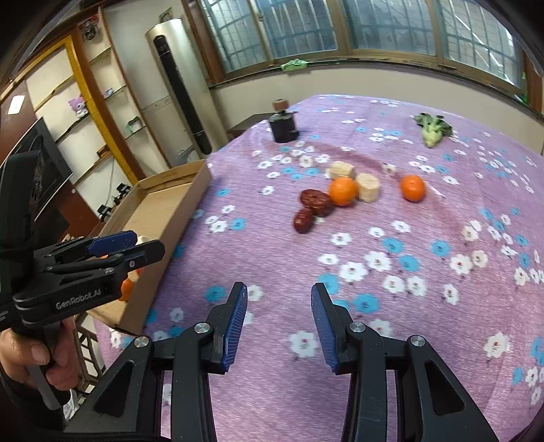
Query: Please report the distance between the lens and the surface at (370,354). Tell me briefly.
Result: 2.4 inches from the camera.
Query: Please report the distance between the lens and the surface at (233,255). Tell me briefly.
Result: 9.5 inches from the camera.
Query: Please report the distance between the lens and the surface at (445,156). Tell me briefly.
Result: 10.5 inches from the camera.
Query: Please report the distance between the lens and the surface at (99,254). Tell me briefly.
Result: 5.9 inches from the camera.
